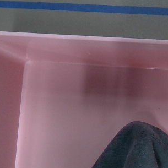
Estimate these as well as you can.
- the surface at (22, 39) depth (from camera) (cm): 27.8
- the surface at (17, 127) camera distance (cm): 36.1
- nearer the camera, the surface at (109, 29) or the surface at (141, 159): surface at (141, 159)
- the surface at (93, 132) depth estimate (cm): 34.0
